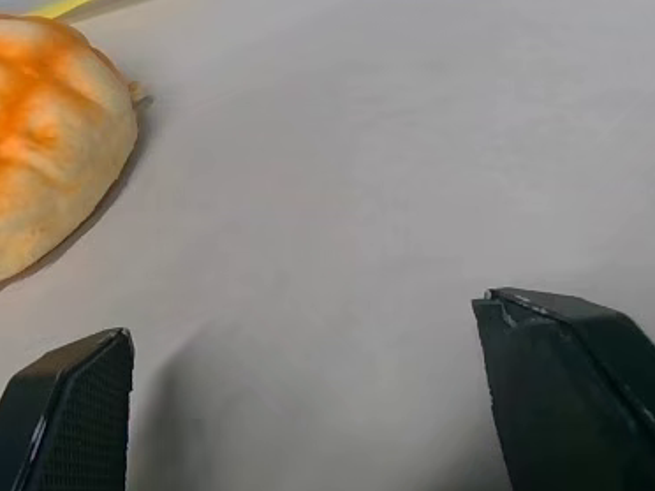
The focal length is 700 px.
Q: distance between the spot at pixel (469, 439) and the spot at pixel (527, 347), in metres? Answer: 0.026
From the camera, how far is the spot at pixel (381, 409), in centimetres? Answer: 10.9
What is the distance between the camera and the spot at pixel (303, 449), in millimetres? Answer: 106
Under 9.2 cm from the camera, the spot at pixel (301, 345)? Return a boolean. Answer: False
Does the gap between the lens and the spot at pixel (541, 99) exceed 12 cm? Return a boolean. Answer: True
